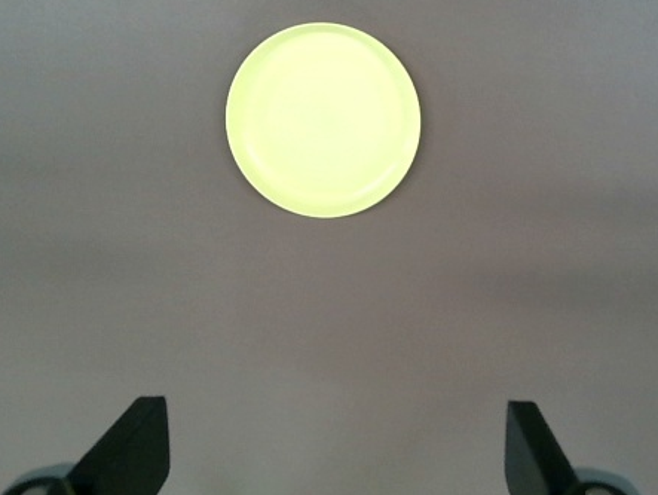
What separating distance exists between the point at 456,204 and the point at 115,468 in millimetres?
487

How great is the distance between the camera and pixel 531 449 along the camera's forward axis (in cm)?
12.3

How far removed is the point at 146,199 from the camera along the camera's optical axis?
1.962ft

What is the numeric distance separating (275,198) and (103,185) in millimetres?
175

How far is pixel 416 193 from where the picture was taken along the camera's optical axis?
573 millimetres

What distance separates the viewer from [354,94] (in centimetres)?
54.3

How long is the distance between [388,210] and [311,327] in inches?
6.06

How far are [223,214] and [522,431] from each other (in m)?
0.50

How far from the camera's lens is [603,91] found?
524 millimetres

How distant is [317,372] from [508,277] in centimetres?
23.2

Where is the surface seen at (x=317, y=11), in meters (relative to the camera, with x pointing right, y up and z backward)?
(-0.011, 0.221, -0.525)

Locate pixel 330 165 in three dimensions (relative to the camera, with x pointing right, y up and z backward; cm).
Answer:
(0.2, 8.1, -56.6)

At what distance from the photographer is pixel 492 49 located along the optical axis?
20.54 inches

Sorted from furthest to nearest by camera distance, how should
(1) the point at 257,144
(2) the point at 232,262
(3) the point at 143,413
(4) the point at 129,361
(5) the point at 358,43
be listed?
(4) the point at 129,361
(2) the point at 232,262
(1) the point at 257,144
(5) the point at 358,43
(3) the point at 143,413

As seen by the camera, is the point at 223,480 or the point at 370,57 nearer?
the point at 370,57

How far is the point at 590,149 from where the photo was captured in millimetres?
543

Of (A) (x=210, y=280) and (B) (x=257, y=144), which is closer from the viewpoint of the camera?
(B) (x=257, y=144)

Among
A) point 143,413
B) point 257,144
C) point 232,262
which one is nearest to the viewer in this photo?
point 143,413

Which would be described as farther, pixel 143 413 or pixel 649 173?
pixel 649 173

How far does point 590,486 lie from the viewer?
107 mm

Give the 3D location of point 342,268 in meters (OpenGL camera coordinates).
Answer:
(0.015, -0.021, -0.605)

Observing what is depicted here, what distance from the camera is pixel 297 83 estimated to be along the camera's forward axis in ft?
1.79

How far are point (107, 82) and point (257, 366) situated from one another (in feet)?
1.08
